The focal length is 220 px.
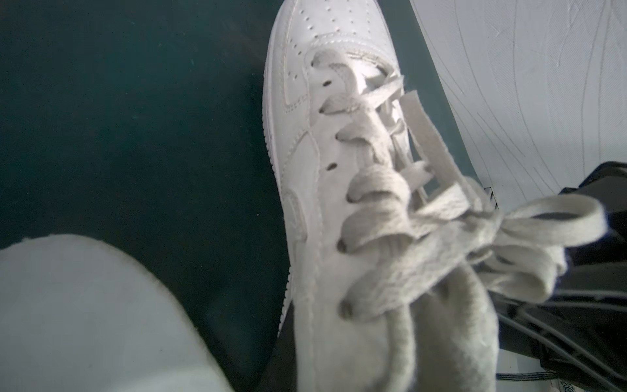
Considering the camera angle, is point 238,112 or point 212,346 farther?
point 238,112

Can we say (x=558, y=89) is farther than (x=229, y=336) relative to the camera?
Yes

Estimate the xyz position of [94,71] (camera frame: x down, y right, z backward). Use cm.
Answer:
(-5.5, -10.6, -10.7)

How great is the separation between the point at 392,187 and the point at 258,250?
4.10 inches

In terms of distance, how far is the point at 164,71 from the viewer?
12.6 centimetres

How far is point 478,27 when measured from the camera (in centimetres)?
37.5

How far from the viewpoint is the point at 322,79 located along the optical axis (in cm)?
9.9

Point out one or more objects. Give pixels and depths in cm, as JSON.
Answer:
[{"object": "insole", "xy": [84, 322], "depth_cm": 8.6}, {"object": "shoe", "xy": [322, 169], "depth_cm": 8.2}]

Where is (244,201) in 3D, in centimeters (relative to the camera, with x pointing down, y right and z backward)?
(0.6, -4.4, -14.4)

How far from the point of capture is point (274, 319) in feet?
0.474

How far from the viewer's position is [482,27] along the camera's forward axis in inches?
14.67

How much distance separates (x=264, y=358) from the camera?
137 millimetres

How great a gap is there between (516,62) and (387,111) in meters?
0.450

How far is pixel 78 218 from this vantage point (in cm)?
9.7

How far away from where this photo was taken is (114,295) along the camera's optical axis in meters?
0.094

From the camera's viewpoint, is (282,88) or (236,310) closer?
(282,88)

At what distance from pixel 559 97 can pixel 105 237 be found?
1.934 ft

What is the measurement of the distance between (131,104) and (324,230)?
0.394ft
